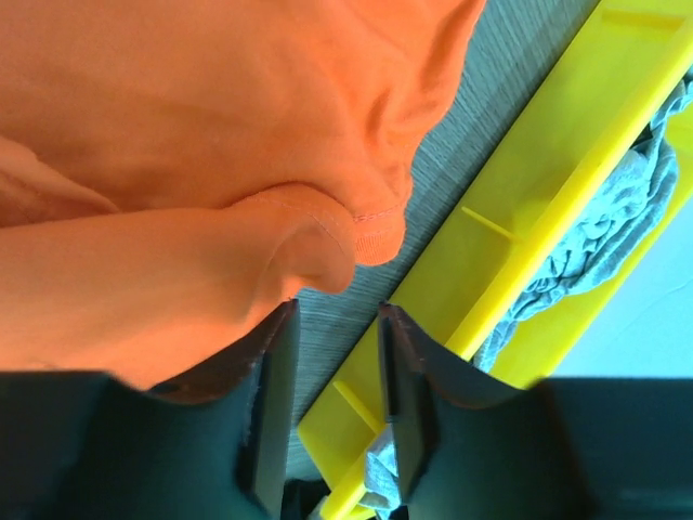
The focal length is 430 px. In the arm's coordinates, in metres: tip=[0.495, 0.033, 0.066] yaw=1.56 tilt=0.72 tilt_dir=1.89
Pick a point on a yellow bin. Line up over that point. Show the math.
Yellow bin: at (624, 62)
Spot straight below the gripper: (323, 295)
Gap right in the picture ≈ 0.181 m
Gap up in the picture ≈ 0.056 m
Picture right, in the arm's axes = (cos(yaw), sin(yaw)) = (cos(1.56), sin(1.56)) = (0.011, 1.000)
Picture up, in the arm's axes = (-sin(yaw), cos(yaw)) = (-1.000, 0.011)
Move = gap right × picture right + gap up × picture up = 0.181 × (0.011, 1.000) + 0.056 × (-1.000, 0.011) = (-0.054, 0.182) m
Goal = tip + move = (0.495, 0.033) + (-0.054, 0.182) = (0.441, 0.215) m
Length of the move = √((-0.054)² + 0.182²) = 0.190 m
Lined up before the move (within 0.02 m)? 0.190 ≥ 0.02, so no
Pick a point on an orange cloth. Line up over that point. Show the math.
Orange cloth: at (208, 154)
Spot straight below the gripper: (323, 295)
Gap right in the picture ≈ -0.021 m
Gap up in the picture ≈ 0.051 m
Picture right, in the arm's axes = (cos(yaw), sin(yaw)) = (cos(1.56), sin(1.56)) = (0.011, 1.000)
Picture up, in the arm's axes = (-sin(yaw), cos(yaw)) = (-1.000, 0.011)
Move = gap right × picture right + gap up × picture up = -0.021 × (0.011, 1.000) + 0.051 × (-1.000, 0.011) = (-0.051, -0.020) m
Goal = tip + move = (0.495, 0.033) + (-0.051, -0.020) = (0.444, 0.013) m
Length of the move = √((-0.051)² + (-0.020)²) = 0.055 m
Lined up before the move (within 0.02 m)? 0.055 ≥ 0.02, so no
